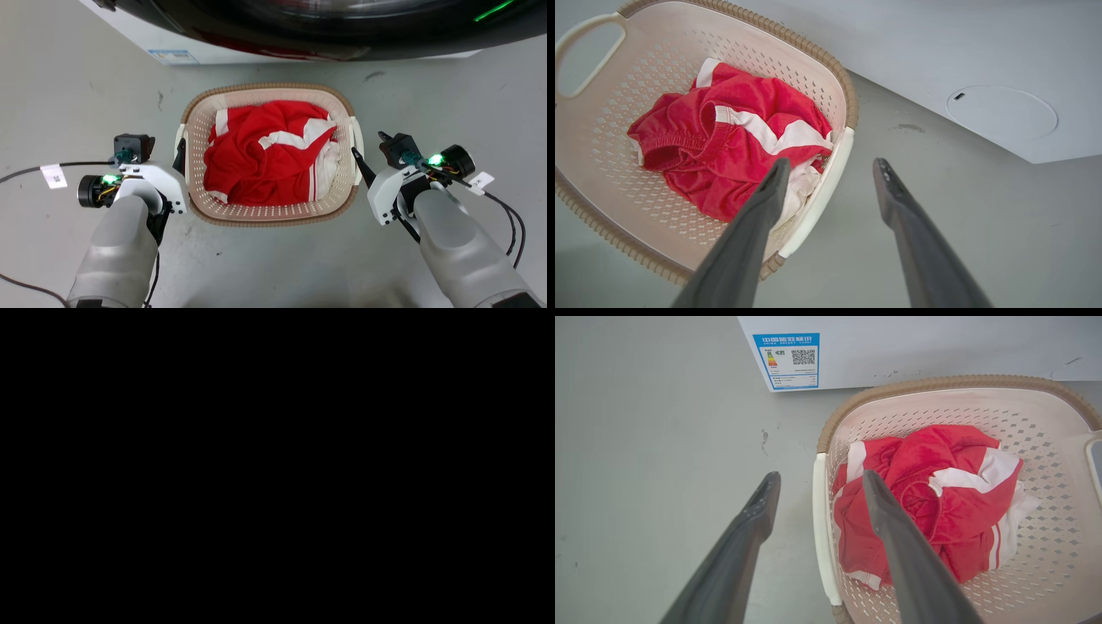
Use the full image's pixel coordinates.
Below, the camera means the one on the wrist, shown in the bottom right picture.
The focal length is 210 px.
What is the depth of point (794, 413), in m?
0.37
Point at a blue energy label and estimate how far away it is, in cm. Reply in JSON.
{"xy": [786, 359], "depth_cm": 26.7}
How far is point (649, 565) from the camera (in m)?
0.32
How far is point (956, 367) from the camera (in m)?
0.30
